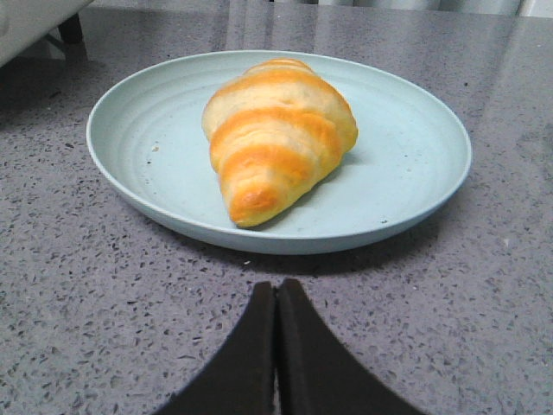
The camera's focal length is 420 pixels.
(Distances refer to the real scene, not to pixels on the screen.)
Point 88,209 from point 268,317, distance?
14.5 cm
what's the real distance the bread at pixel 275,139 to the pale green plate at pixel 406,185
8.1 cm
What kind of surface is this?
A grey speckled countertop or tabletop
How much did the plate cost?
I can't tell the plate's price from a photo.
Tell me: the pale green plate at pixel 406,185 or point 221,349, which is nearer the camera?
point 221,349
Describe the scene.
A golden, croissant-shaped item with darker orange bands sits on a pale blue-green plate. The plate rests on a grey speckled surface, and a dark gripper points toward it from the bottom of the view. Part of a whitish object shows at the upper left.
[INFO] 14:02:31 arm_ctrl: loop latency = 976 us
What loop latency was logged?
976 us
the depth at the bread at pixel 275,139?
19.6 cm
